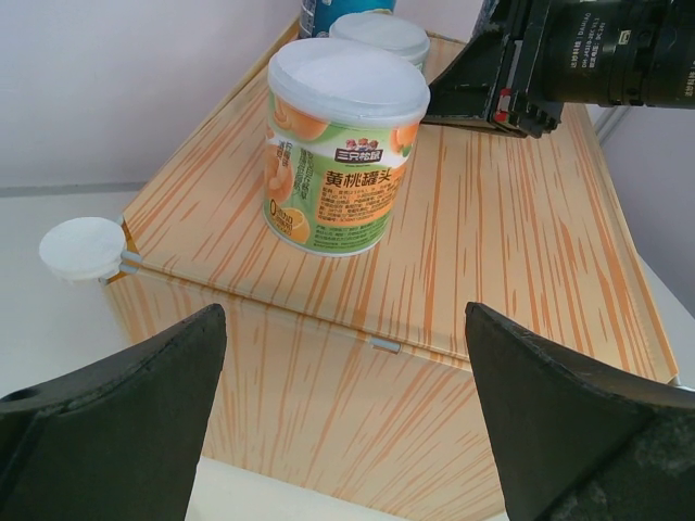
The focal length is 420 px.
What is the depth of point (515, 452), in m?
0.105
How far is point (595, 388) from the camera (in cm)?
7.4
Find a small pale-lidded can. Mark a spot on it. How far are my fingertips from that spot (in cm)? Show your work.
Where the fingertips would meet: pixel (344, 314), depth: about 14.9 cm
Small pale-lidded can: pixel (349, 102), depth: about 17.6 cm
Forward = object depth - fingertip depth = 17.6 - 14.9 = 2.7 cm
Right of the fingertips: about 0.2 cm
Down from the fingertips: about -8.5 cm
Straight-line distance = sqrt(forward^2 + right^2 + down^2) = sqrt(2.7^2 + 0.2^2 + (-8.5)^2) = 8.9 cm
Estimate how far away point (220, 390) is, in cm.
29.1
